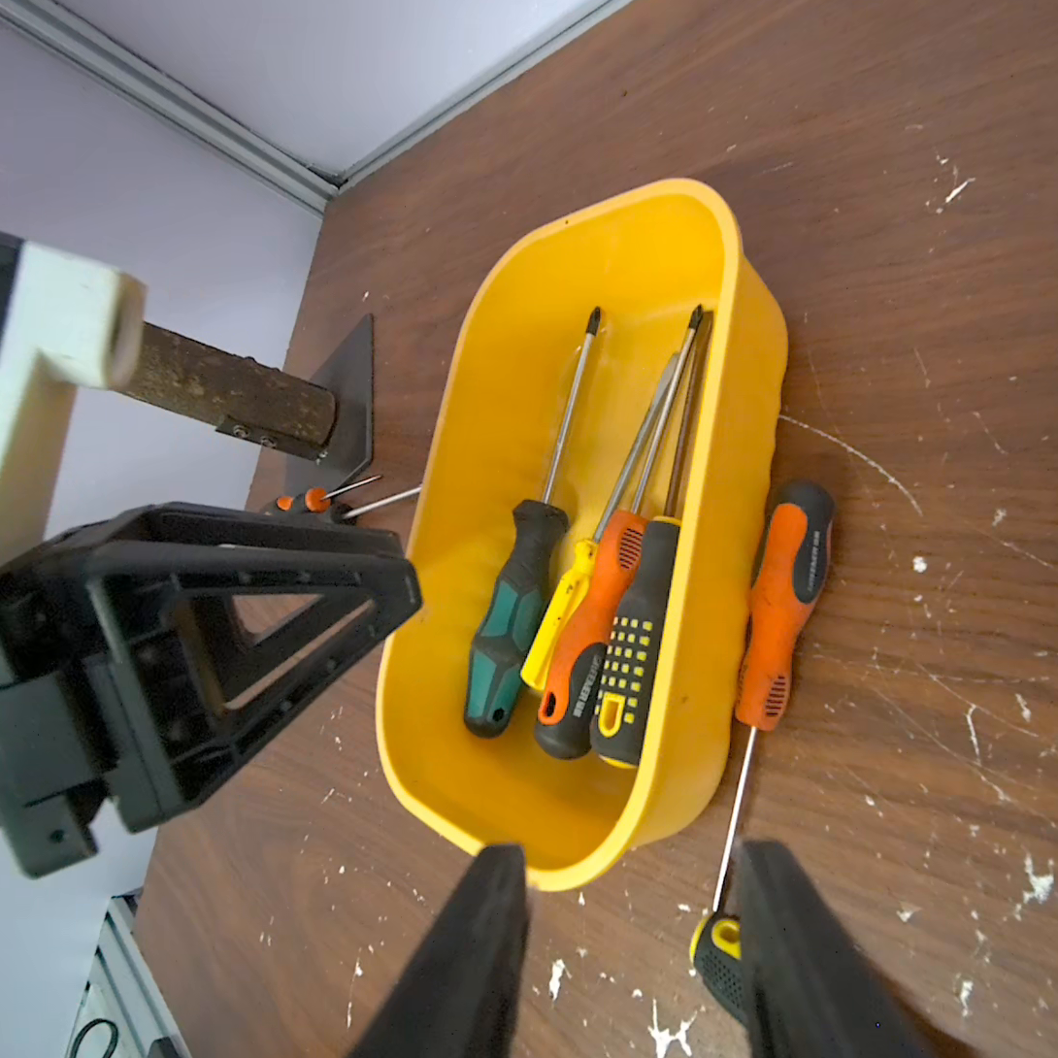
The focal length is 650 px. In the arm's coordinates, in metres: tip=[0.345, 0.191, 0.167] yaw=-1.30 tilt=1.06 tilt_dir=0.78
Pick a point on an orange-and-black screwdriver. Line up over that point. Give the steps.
Orange-and-black screwdriver: at (796, 549)
Where the gripper would land: (934, 846)
Error right in the picture ≈ -0.022 m
Error up in the picture ≈ 0.088 m
Picture right, in the arm's axes = (cos(yaw), sin(yaw)) = (cos(-1.30), sin(-1.30)) = (0.267, -0.964)
Picture up, in the arm's axes = (-sin(yaw), cos(yaw)) = (0.964, 0.267)
Move = error right × picture right + error up × picture up = -0.022 × (0.267, -0.964) + 0.088 × (0.964, 0.267) = (0.079, 0.045) m
New position = tip + move = (0.345, 0.191) + (0.079, 0.045) = (0.424, 0.236) m
Distance to move = √(0.079² + 0.045²) = 0.091 m
Lined up before the move (within 0.02 m)? 0.091 ≥ 0.02, so no
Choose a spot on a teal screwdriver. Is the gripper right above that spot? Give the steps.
Teal screwdriver: at (505, 635)
Where the gripper would land: (934, 846)
Error right in the picture ≈ -0.169 m
Error up in the picture ≈ 0.079 m
Picture right, in the arm's axes = (cos(yaw), sin(yaw)) = (cos(-1.30), sin(-1.30)) = (0.267, -0.964)
Picture up, in the arm's axes = (-sin(yaw), cos(yaw)) = (0.964, 0.267)
Move = error right × picture right + error up × picture up = -0.169 × (0.267, -0.964) + 0.079 × (0.964, 0.267) = (0.031, 0.184) m
New position = tip + move = (0.345, 0.191) + (0.031, 0.184) = (0.376, 0.375) m
Distance to move = √(0.031² + 0.184²) = 0.187 m
Lined up (within 0.02 m)? 0.187 ≥ 0.02, so no
